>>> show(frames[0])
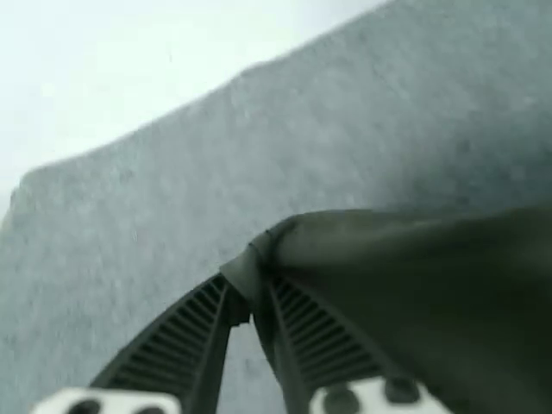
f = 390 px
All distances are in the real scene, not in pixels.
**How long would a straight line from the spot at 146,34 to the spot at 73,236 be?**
about 24.5 cm

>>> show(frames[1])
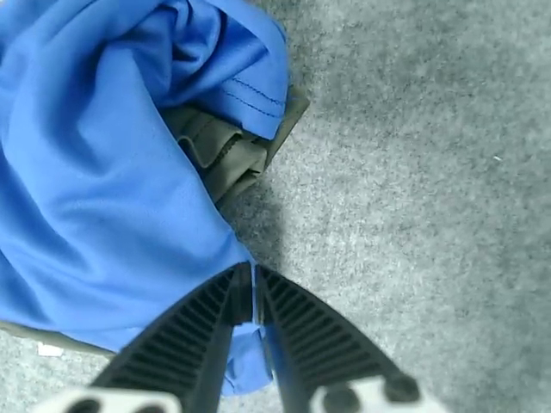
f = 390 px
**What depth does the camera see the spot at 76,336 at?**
about 17.6 cm

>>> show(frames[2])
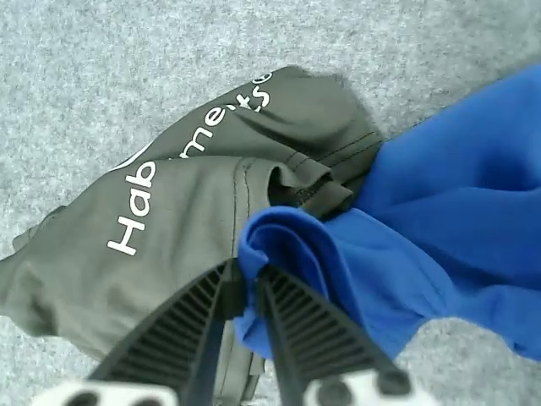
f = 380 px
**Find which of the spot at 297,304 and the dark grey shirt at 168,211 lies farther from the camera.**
the dark grey shirt at 168,211

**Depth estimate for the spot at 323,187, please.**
about 18.7 cm

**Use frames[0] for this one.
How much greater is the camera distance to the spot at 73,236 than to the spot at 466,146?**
about 14.7 cm

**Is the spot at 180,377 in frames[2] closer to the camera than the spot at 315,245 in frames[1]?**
yes

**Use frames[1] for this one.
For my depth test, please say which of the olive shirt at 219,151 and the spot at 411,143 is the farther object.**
the spot at 411,143

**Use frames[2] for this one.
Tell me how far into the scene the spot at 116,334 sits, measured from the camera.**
about 20.4 cm

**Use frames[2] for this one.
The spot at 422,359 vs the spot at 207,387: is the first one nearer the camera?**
no

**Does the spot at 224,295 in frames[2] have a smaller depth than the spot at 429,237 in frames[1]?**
yes

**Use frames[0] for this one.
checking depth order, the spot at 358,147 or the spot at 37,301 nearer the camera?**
the spot at 358,147

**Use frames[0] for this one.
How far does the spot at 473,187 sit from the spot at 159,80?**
about 33.2 cm

